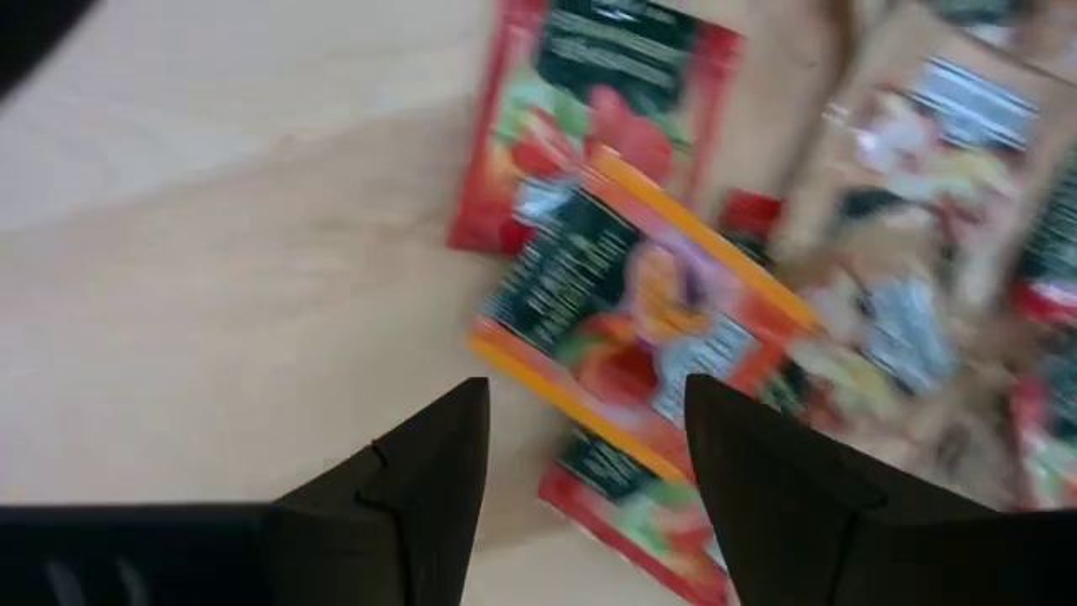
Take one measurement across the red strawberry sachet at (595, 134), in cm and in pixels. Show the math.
Actual span ≈ 6.4 cm
Opposite edges: (481, 109), (707, 160)
Span in the image = sqrt((707 - 481)^2 + (160 - 109)^2) = 232 px
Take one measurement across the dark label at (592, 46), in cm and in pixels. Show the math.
Actual span ≈ 4.0 cm
Opposite edges: (541, 35), (684, 67)
Span in the image = sqrt((684 - 541)^2 + (67 - 35)^2) = 147 px
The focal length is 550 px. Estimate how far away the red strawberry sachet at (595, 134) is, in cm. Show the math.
Depth = focal length * actual span / span in the image = 550 * 6.4 / 232 = 15.2 cm
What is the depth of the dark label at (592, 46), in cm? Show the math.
Depth = focal length * actual span / span in the image = 550 * 4.0 / 147 = 15.0 cm
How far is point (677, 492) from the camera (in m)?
0.164
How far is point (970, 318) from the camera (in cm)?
16.9
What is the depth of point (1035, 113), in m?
0.157
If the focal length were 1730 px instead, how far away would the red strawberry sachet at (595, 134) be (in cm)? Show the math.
Depth = focal length * actual span / span in the image = 1730 * 6.4 / 232 = 47.7 cm
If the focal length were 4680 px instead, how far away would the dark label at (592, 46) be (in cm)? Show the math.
Depth = focal length * actual span / span in the image = 4680 * 4.0 / 147 = 127.3 cm
